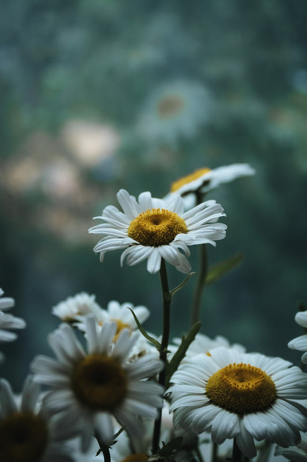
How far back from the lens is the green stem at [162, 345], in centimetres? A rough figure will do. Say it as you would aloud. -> thirty-two centimetres
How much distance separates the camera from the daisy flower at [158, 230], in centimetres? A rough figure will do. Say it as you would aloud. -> thirty-one centimetres
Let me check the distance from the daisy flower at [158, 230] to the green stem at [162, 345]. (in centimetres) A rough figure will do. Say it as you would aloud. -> five centimetres
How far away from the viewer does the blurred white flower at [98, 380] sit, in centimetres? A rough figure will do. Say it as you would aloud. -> twenty-seven centimetres
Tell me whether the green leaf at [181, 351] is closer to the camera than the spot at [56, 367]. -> no
